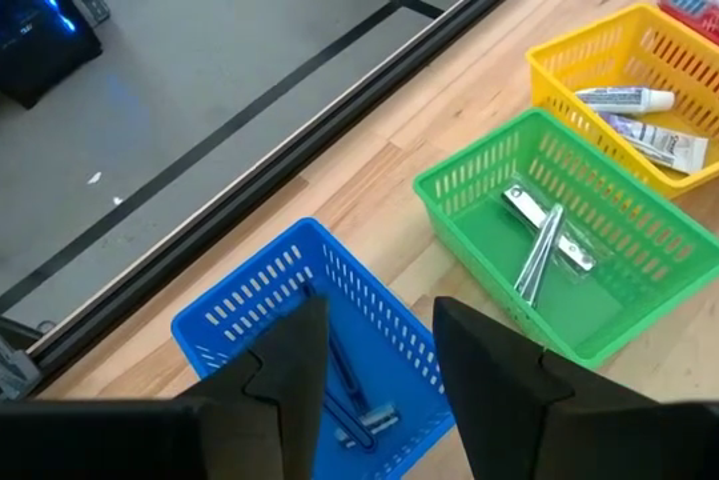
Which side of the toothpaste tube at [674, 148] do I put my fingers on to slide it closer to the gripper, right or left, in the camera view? right
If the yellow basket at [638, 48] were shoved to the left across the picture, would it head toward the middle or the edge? the middle
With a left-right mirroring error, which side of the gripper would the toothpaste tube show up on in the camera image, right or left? left
